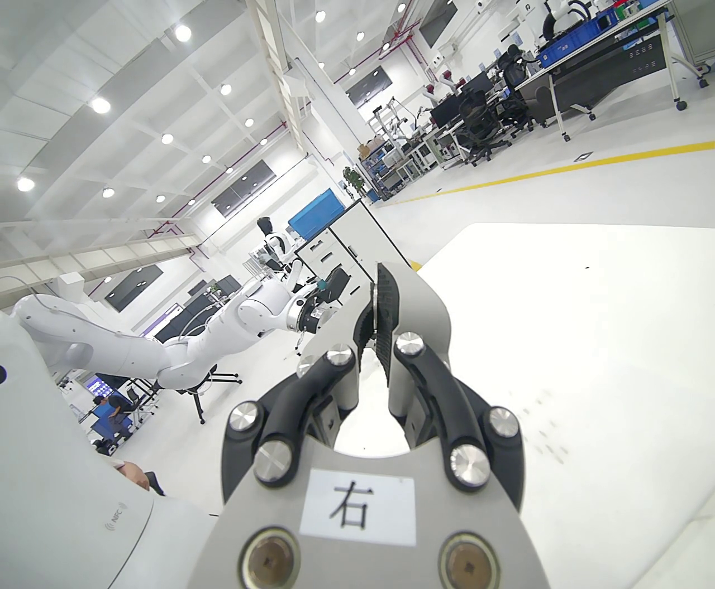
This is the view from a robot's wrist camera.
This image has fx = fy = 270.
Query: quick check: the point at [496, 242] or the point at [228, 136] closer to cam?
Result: The point at [496, 242].
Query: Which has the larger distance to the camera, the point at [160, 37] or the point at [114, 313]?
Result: The point at [114, 313].
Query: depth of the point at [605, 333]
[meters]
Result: Roughly 0.28 m.
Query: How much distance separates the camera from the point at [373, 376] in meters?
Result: Roughly 0.53 m.
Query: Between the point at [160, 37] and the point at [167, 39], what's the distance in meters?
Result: Roughly 0.11 m.
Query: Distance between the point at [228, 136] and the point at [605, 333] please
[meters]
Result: Roughly 6.99 m.
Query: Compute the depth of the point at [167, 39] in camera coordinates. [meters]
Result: Roughly 2.67 m.
